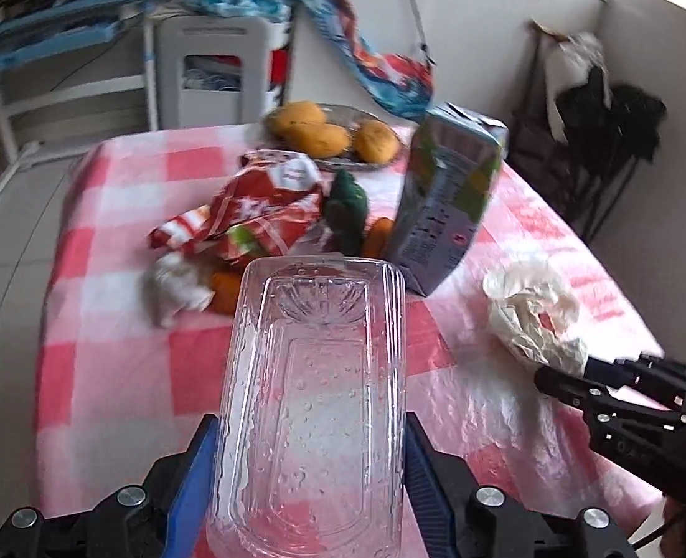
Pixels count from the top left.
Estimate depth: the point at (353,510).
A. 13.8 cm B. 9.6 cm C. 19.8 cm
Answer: B
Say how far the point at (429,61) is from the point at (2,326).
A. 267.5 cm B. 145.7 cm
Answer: B
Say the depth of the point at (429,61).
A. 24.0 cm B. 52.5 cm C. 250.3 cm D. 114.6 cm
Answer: D
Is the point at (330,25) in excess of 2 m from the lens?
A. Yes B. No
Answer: B
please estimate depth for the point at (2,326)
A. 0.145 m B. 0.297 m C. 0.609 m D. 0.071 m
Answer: C
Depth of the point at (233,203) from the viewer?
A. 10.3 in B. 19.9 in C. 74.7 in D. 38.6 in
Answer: A
